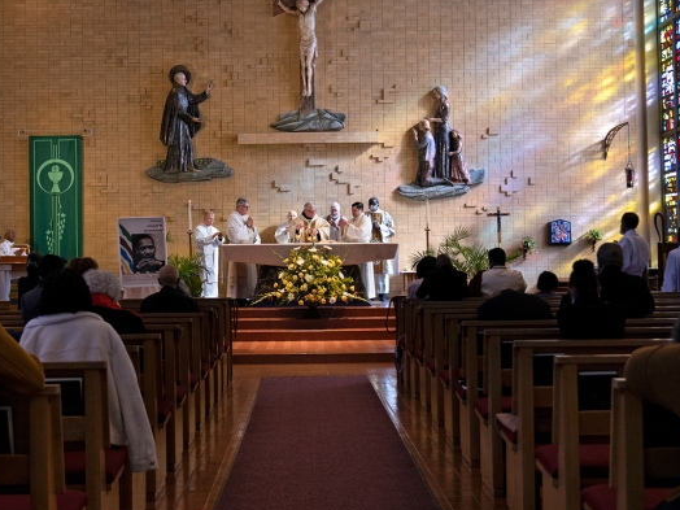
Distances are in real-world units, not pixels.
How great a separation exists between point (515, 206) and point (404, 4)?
3.35m

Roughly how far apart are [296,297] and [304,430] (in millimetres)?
4938

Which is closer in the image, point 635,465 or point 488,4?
point 635,465

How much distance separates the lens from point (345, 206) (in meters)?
14.6

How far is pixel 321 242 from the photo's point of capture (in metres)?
12.7

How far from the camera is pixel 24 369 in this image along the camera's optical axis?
101 inches

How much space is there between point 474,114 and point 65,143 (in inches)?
233

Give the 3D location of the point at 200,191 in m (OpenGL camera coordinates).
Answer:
(-2.01, 0.92, -14.49)

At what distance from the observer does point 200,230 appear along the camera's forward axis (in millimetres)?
13435

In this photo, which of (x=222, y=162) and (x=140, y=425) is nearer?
(x=140, y=425)

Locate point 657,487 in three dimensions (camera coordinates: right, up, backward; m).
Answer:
(0.96, -0.70, -3.16)

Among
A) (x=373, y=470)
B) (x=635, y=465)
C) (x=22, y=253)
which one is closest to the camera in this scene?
(x=635, y=465)

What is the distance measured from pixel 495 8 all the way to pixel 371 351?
664 cm

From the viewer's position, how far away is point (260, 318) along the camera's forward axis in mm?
11819

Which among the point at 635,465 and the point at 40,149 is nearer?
the point at 635,465

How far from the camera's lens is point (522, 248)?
47.4 feet

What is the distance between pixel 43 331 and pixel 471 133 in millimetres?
11563

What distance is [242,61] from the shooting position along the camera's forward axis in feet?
47.9

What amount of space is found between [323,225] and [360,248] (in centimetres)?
102

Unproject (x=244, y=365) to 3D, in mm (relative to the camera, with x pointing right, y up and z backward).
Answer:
(-919, -1059, -9767)

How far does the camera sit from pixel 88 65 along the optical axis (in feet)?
47.5

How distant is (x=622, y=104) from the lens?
14.7m

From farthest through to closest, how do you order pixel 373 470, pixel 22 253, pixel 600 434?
pixel 22 253, pixel 373 470, pixel 600 434
